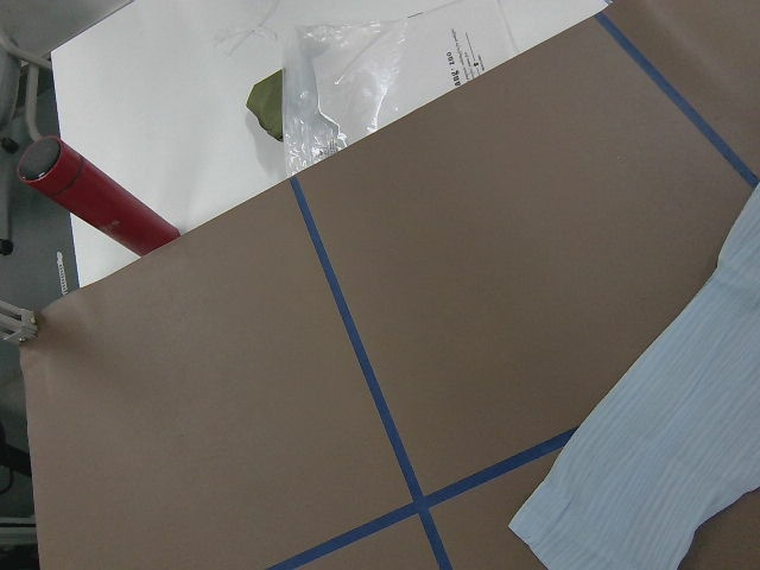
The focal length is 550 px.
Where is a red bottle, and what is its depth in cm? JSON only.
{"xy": [51, 166], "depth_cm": 62.5}
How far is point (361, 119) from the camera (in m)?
0.776
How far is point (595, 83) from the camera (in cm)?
59.6
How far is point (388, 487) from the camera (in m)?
0.498
